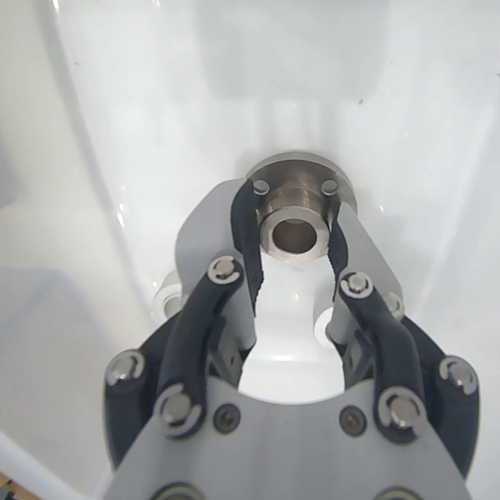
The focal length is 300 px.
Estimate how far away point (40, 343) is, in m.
0.163
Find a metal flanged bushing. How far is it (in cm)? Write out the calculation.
Position in the image: (294, 232)
Edge pixels: (295, 151), (315, 258)
Size in the image = √((315 − 295)² + (258 − 151)²) = 109 px
Actual size ≈ 4.8 cm
Distance = focal length × actual size / size in the image = 300 × 4.8 / 109 = 13.2 cm
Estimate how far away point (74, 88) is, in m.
0.123
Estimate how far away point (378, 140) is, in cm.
12.6
